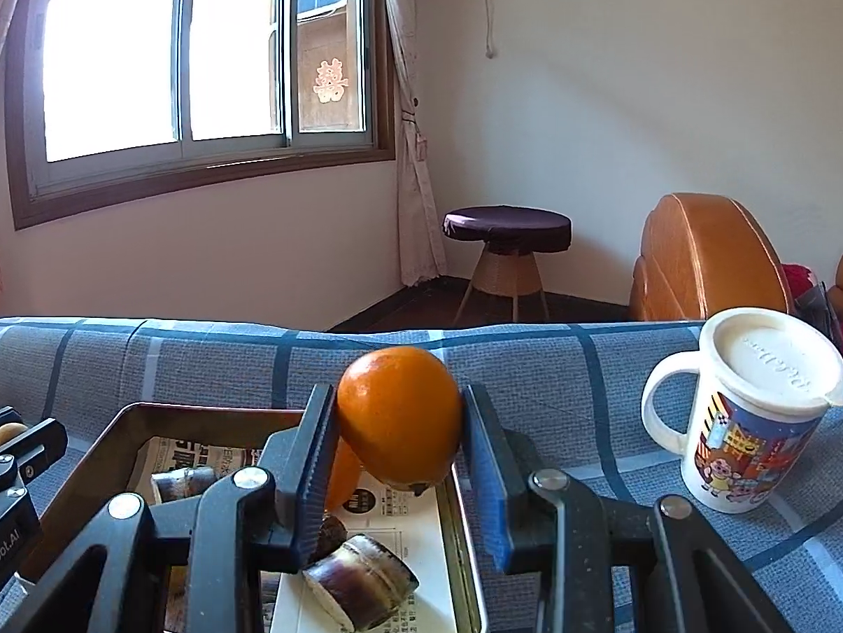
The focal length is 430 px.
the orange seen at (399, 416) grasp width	3 cm
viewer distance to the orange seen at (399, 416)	10 cm
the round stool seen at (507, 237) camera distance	181 cm
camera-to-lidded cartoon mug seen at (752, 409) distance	15 cm
